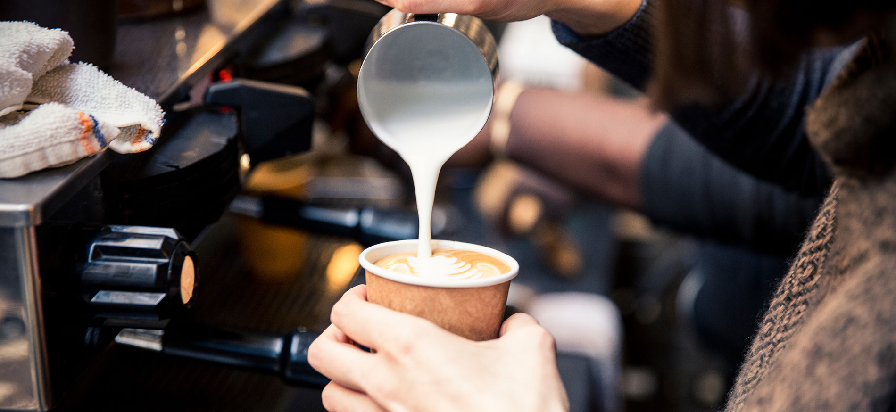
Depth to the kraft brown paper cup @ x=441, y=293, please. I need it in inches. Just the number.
17.1
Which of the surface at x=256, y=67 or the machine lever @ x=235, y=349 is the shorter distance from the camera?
machine lever @ x=235, y=349
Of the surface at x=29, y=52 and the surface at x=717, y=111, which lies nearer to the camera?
surface at x=29, y=52
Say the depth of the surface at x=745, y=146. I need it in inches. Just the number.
26.4
